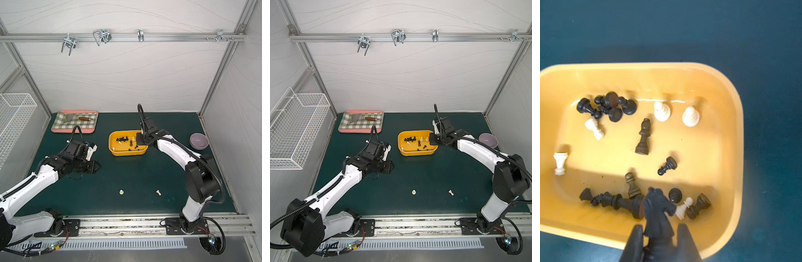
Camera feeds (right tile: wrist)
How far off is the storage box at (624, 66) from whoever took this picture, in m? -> 0.194
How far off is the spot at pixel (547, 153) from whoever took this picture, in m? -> 0.237
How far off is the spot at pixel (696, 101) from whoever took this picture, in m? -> 0.244
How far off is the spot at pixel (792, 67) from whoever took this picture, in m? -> 0.245
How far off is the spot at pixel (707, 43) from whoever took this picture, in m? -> 0.265
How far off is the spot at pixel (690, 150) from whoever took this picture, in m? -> 0.237
